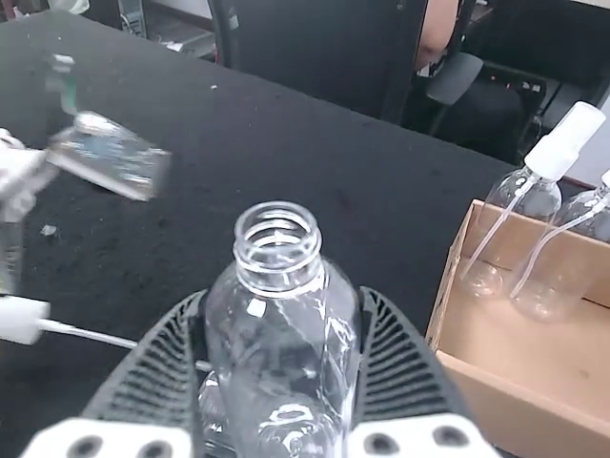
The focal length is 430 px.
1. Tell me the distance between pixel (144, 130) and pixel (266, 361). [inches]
18.4 inches
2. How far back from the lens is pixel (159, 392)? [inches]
3.6 inches
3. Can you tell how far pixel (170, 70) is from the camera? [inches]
24.8 inches
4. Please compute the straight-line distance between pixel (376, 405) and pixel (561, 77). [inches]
69.9 inches
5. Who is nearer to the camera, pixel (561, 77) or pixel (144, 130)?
Pixel (144, 130)
